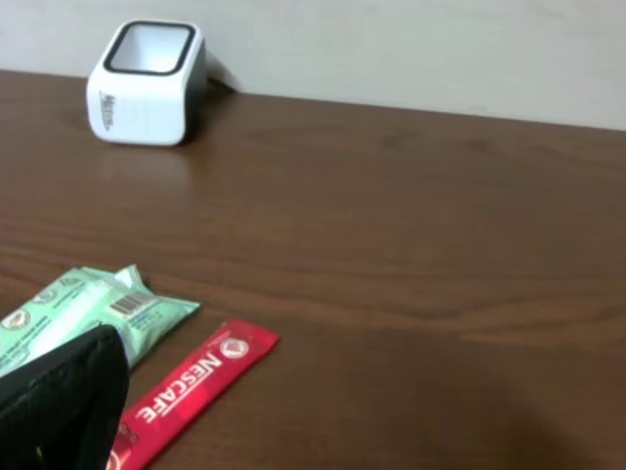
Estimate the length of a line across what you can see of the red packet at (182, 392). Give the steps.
Physical span ≈ 2.4 cm
Edge pixels: (168, 377), (200, 411)
Span in pixels = √((200 − 168)² + (411 − 377)²) = 47 px
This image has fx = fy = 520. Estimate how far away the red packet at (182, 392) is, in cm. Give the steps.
Depth = focal length × physical span ÷ span in pixels = 520 × 2.4 ÷ 47 = 26.6 cm
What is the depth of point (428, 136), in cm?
55.6
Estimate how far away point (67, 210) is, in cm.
39.4
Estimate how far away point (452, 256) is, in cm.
38.7
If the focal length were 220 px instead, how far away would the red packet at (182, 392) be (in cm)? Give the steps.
Depth = focal length × physical span ÷ span in pixels = 220 × 2.4 ÷ 47 = 11.2 cm
